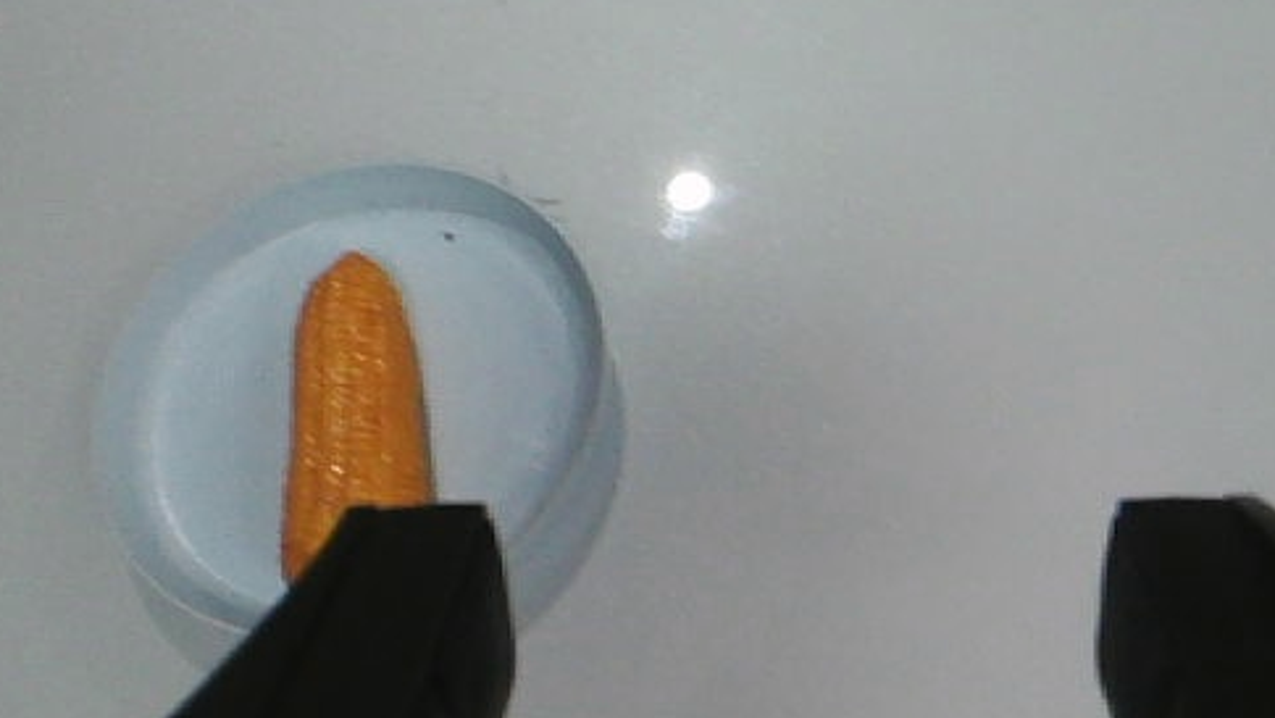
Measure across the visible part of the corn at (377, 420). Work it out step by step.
Real span ~ 4.4 cm
Endpoints: (294, 416), (428, 423)
Apparent span = sqrt((428 - 294)**2 + (423 - 416)**2) = 134 px
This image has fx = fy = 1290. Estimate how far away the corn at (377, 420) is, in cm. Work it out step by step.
Depth = focal length * real span / apparent span = 1290 * 4.4 / 134 = 42.4 cm
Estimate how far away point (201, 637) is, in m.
0.451
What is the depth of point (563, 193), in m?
0.524
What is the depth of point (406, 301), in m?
0.503
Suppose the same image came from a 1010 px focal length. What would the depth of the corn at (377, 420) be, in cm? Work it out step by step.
Depth = focal length * real span / apparent span = 1010 * 4.4 / 134 = 33.2 cm
